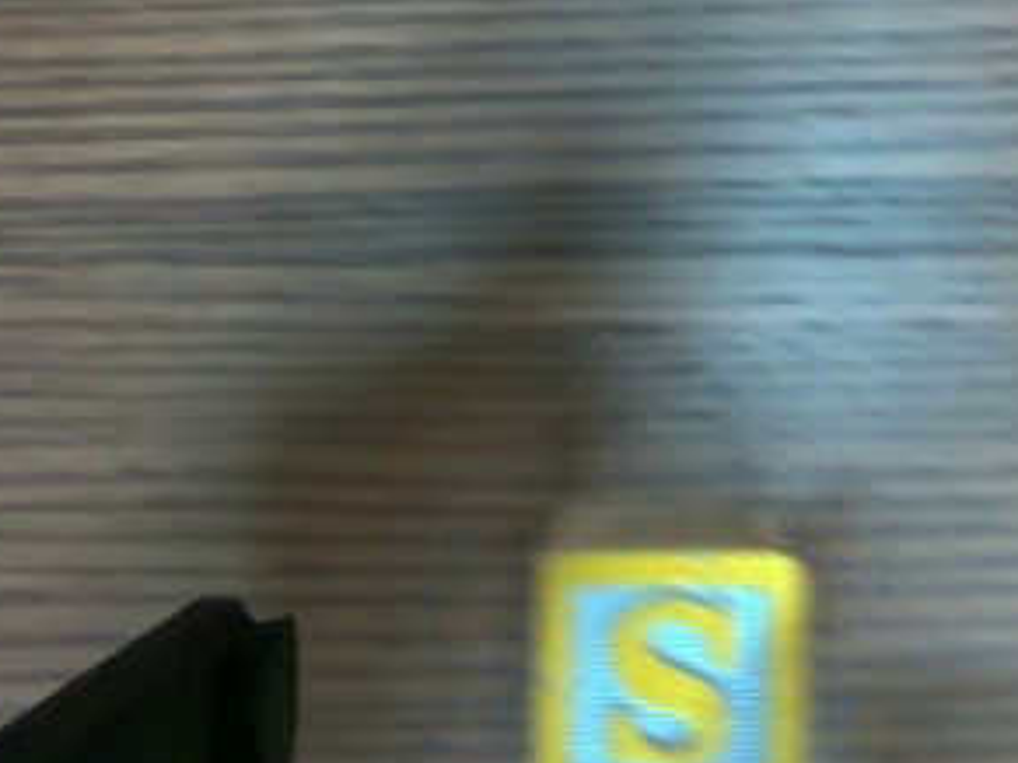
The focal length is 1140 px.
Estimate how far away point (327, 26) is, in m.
0.161
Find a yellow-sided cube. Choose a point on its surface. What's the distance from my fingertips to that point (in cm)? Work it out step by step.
Where the fingertips would meet: pixel (639, 667), depth ≈ 9.5 cm
Yellow-sided cube: pixel (673, 593), depth ≈ 12.8 cm
Forward = object depth - fingertip depth = 12.8 - 9.5 = 3.3 cm
Right of the fingertips ≈ 0.3 cm
Down from the fingertips ≈ 0.3 cm
Distance = √(forward² + right² + down²) = √(3.3² + 0.3² + 0.3²) = 3.3 cm
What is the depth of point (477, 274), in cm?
16.0
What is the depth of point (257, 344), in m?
0.159
